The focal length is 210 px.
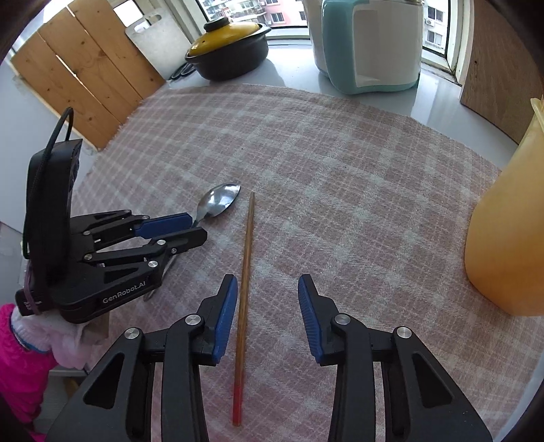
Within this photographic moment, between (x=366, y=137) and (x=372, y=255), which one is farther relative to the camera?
(x=366, y=137)

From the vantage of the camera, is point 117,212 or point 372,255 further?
point 117,212

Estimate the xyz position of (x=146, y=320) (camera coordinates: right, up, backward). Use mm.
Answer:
(-133, -102, -183)

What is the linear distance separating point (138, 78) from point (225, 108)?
1.206 feet

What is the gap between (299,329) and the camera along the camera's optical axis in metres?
0.144

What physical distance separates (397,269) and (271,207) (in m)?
0.121

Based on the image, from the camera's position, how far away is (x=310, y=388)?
0.123 meters

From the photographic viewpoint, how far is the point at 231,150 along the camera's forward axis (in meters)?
0.231

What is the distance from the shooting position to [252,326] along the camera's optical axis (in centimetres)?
15.4

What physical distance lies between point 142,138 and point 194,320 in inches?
15.19

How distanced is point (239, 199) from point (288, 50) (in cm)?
36.3

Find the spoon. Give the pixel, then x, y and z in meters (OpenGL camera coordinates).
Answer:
(219, 201), at (-0.047, 0.025, -0.200)

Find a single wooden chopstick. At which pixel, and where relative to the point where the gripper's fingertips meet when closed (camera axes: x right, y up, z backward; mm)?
[245, 272], offset (-20, -2, -43)

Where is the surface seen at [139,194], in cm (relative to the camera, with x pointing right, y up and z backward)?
(-18.4, 4.6, -25.8)

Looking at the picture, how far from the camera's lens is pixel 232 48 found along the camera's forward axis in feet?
0.806

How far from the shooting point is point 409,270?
13.5cm

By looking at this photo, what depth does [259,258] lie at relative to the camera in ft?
0.572

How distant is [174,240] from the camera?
0.160m

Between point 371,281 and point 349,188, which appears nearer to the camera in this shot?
point 371,281
